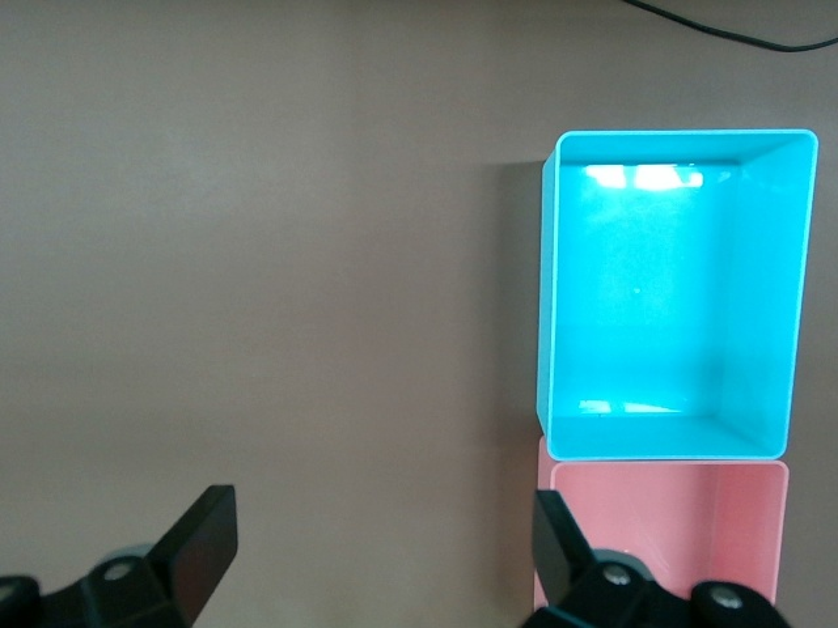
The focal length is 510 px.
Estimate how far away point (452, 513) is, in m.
0.625
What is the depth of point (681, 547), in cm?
62.7
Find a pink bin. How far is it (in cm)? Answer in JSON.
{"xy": [699, 522], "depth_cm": 62.2}
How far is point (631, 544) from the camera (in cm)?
62.8
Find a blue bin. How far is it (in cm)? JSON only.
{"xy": [676, 229], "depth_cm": 57.5}
